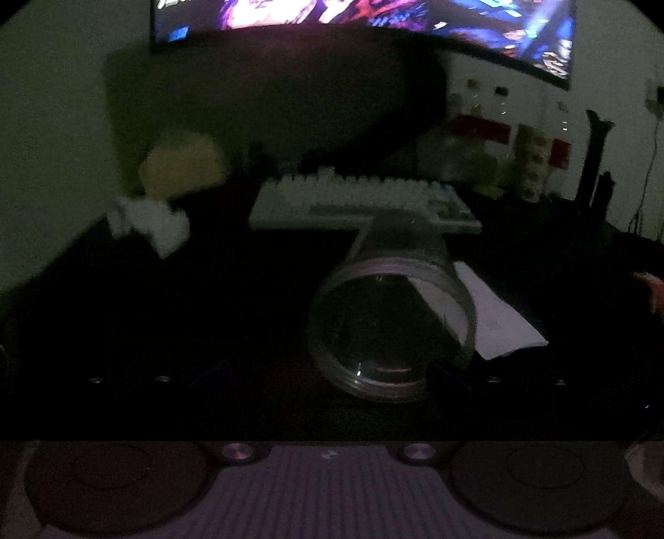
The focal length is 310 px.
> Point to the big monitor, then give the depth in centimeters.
(364, 20), 27.6 centimetres
